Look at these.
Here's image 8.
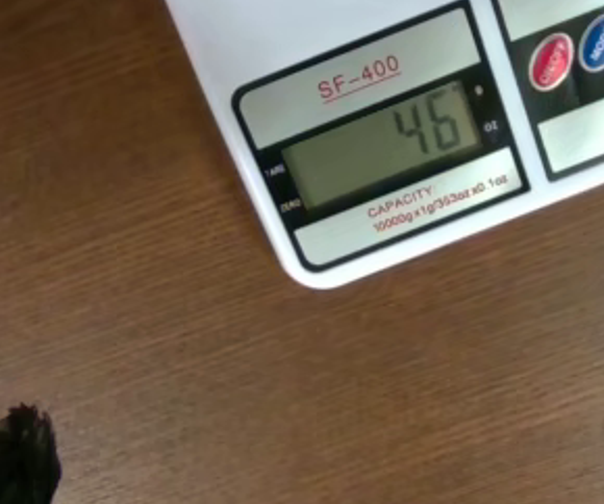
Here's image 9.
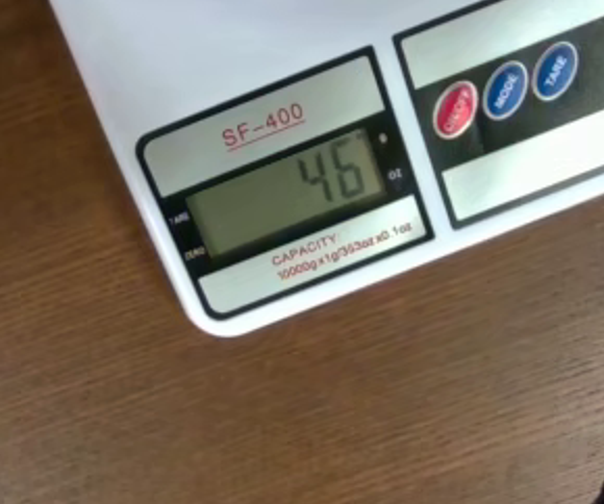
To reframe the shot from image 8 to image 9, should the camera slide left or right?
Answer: right
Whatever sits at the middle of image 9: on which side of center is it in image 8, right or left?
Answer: right
